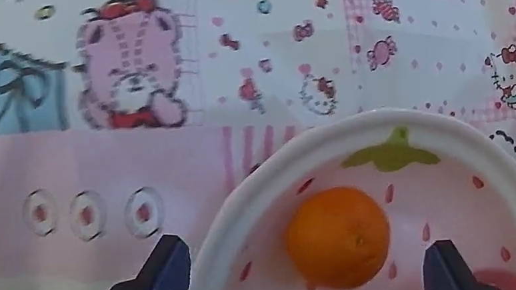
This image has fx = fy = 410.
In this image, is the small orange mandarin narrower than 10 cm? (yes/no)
yes

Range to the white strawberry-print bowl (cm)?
approx. 18.0 cm

